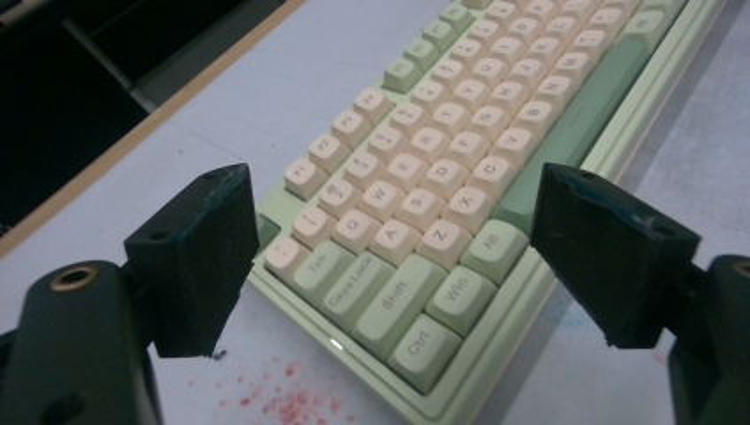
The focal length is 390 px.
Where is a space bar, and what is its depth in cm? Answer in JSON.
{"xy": [573, 133], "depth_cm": 16.2}
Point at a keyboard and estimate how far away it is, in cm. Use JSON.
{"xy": [528, 84], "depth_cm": 19.2}
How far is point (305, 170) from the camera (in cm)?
19.6
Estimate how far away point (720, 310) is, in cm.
6.1
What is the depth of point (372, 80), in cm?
29.7
